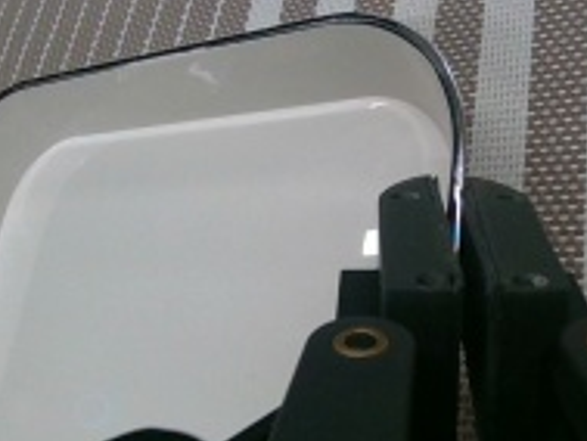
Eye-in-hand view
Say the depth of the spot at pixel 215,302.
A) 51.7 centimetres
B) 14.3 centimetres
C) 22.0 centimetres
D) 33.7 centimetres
B
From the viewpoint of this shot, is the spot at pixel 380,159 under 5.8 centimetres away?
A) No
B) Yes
A
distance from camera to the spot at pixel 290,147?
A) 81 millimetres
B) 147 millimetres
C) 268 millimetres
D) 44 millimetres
B
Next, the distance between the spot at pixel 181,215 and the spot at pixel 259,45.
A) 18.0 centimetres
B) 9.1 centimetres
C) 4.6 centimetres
C
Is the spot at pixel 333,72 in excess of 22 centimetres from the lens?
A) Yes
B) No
B
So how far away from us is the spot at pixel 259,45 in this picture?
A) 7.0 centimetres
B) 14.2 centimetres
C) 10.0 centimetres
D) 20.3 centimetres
B
